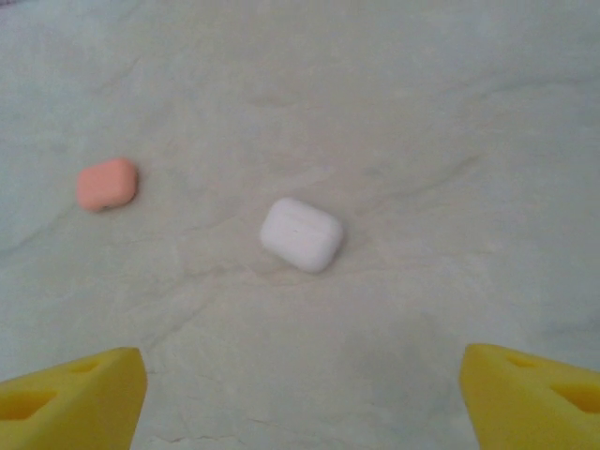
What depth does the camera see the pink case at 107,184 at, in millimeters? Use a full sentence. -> The depth of the pink case at 107,184 is 332 millimeters.
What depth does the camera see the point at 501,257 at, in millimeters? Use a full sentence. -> The depth of the point at 501,257 is 242 millimeters.
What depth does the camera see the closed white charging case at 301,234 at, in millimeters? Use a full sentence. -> The depth of the closed white charging case at 301,234 is 264 millimeters.
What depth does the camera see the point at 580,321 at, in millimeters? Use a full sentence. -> The depth of the point at 580,321 is 220 millimeters.
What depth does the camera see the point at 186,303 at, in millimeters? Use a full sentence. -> The depth of the point at 186,303 is 301 millimeters.
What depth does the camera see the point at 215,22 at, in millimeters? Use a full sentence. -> The depth of the point at 215,22 is 372 millimeters.
